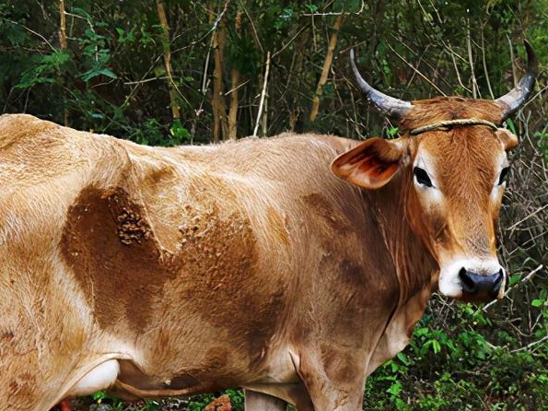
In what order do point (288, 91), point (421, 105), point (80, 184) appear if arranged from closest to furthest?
point (80, 184) → point (421, 105) → point (288, 91)

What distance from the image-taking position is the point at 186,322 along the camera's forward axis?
4.44m

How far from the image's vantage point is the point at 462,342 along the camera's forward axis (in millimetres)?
7729

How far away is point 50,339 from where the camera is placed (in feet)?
13.3

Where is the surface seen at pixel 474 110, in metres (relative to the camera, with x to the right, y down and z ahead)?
(0.90, -0.43, 4.96)

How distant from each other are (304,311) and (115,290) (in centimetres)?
96

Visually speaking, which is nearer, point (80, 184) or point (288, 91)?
point (80, 184)

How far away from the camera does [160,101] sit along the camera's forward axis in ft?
27.0

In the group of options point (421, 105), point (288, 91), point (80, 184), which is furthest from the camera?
point (288, 91)

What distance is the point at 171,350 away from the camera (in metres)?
4.45

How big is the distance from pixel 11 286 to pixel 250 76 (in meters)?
4.10

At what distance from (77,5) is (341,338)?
3729mm

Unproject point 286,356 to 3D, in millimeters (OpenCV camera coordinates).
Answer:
(56, 660, 4830)

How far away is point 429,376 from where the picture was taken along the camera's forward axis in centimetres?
745

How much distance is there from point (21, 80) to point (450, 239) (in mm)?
3321

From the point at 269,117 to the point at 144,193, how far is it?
382 centimetres

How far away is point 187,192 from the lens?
4.50 meters

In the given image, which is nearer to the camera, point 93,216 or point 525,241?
point 93,216

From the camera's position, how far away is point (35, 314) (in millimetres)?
4023

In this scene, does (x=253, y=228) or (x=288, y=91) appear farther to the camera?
(x=288, y=91)

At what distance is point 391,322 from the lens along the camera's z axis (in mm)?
5277

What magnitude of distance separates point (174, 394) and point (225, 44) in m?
3.58

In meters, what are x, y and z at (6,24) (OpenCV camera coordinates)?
(-1.72, -1.16, 7.06)
